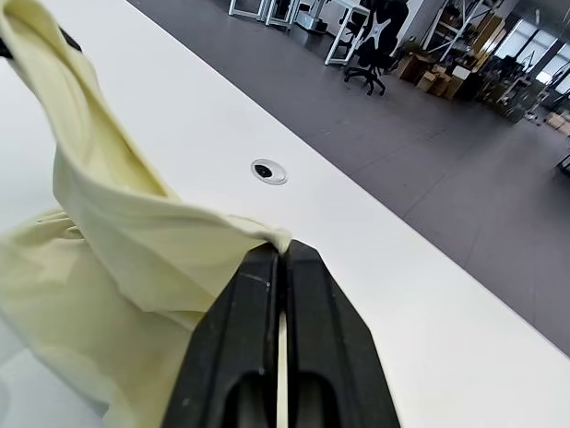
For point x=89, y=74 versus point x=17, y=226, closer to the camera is point x=89, y=74.
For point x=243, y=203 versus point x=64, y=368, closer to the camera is point x=64, y=368.
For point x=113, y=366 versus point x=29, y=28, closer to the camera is point x=29, y=28.
